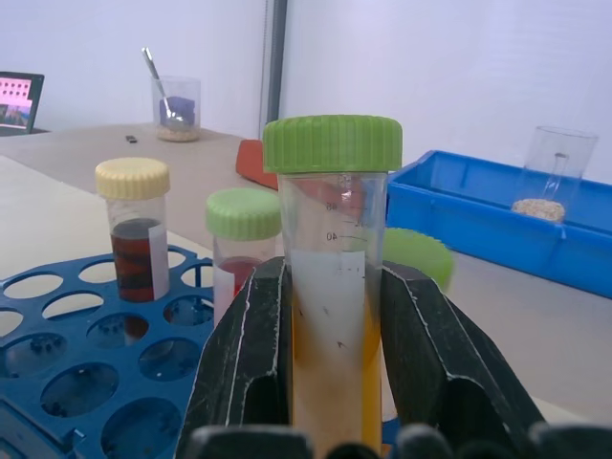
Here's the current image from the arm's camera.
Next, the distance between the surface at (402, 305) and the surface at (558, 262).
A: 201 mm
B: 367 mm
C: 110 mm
B: 367 mm
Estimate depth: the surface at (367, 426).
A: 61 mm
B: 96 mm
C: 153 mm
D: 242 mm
B: 96 mm
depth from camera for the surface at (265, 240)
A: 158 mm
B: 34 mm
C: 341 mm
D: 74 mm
A: 158 mm
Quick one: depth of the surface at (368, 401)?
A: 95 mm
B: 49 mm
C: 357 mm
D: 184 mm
A: 95 mm
